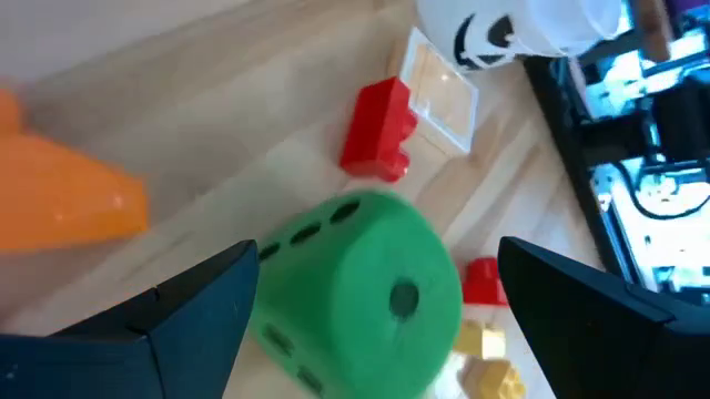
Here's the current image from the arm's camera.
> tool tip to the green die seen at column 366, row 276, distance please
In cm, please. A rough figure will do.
3
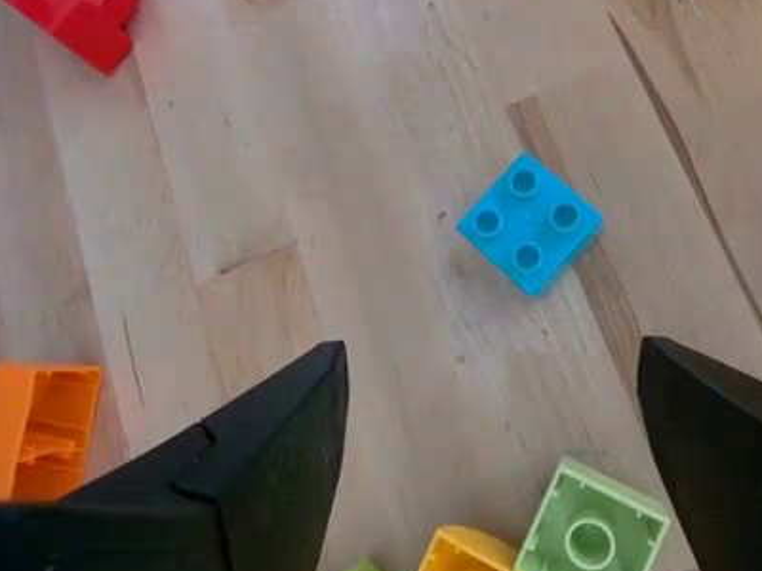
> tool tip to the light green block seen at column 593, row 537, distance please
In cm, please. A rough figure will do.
9
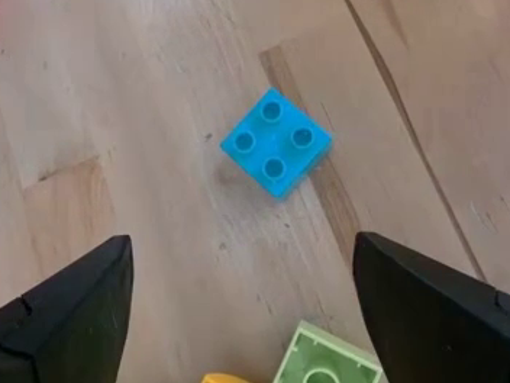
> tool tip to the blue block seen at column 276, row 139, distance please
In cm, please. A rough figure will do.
8
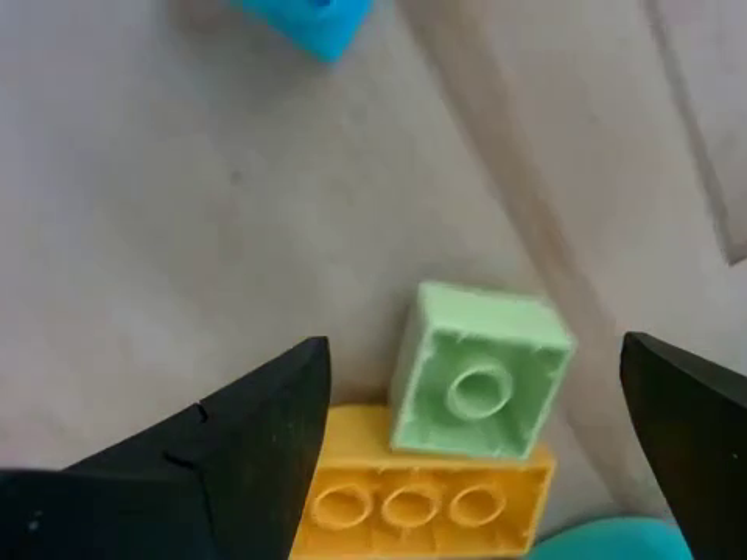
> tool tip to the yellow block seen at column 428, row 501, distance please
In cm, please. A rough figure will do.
4
